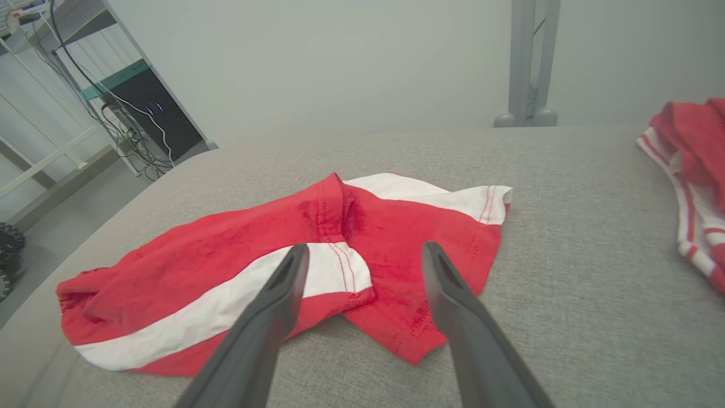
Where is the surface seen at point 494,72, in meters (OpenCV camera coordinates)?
(0.244, -0.283, 0.505)

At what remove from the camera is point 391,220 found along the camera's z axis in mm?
216

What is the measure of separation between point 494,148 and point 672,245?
0.539 ft

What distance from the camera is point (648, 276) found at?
15.0 cm

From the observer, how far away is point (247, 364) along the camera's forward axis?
6.1 cm

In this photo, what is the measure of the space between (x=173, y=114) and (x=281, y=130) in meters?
1.167

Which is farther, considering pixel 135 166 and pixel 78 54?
pixel 78 54

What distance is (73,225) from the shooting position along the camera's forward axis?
1.596m

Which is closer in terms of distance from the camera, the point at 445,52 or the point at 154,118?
the point at 445,52

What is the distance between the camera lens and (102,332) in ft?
0.729

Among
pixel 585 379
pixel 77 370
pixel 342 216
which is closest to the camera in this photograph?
pixel 585 379

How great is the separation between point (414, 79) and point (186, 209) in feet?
1.594

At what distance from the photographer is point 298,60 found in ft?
2.099

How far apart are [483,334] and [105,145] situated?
2.725 metres

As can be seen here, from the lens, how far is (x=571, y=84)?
18.86 inches

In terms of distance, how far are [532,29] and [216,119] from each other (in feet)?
2.922

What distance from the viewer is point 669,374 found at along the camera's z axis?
0.390ft

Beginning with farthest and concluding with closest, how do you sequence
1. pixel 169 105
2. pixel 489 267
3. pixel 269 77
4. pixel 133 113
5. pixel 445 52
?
pixel 169 105
pixel 133 113
pixel 269 77
pixel 445 52
pixel 489 267

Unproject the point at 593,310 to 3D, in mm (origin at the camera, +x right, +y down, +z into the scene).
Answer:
(125, 45, 147)

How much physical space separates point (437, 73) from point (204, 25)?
1.885 feet

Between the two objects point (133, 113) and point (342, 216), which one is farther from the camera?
point (133, 113)

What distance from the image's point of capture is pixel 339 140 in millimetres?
412

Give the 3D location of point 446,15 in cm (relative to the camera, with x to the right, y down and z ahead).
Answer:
(14.4, -36.2, 46.8)
